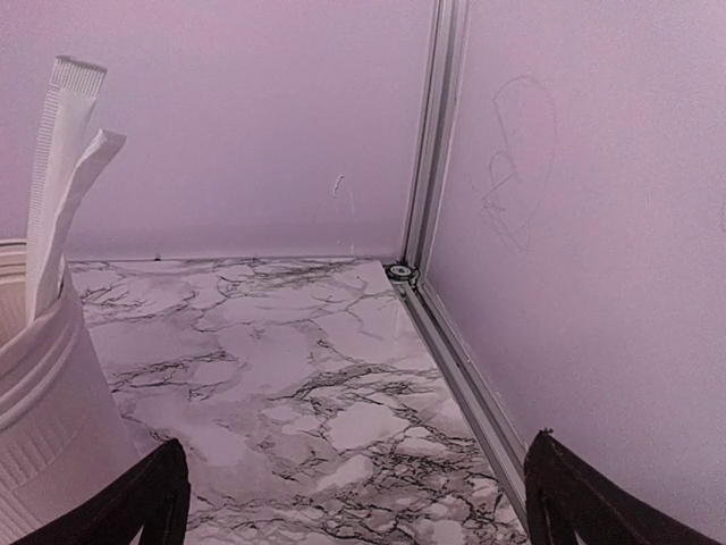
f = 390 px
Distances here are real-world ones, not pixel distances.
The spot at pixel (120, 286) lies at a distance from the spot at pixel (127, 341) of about 0.105 m.
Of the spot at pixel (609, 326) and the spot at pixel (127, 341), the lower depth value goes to the spot at pixel (609, 326).
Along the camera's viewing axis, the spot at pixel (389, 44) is 0.411 m out.
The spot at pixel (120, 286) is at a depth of 0.383 m.
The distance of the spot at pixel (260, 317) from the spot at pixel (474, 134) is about 0.292 m.
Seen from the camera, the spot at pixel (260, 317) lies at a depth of 0.364 m.
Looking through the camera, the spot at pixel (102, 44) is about 0.339 m away.
